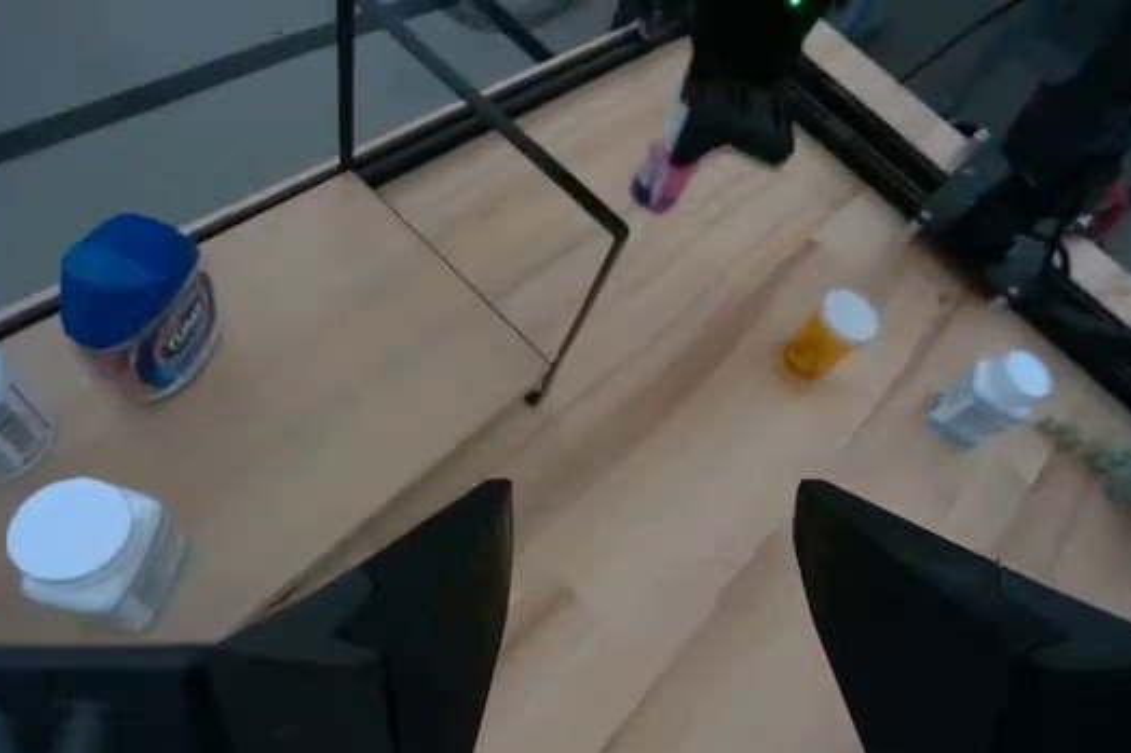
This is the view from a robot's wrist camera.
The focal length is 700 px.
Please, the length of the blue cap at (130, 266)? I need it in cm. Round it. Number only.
6
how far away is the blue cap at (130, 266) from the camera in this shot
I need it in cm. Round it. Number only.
30
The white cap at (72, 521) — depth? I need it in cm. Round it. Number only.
26
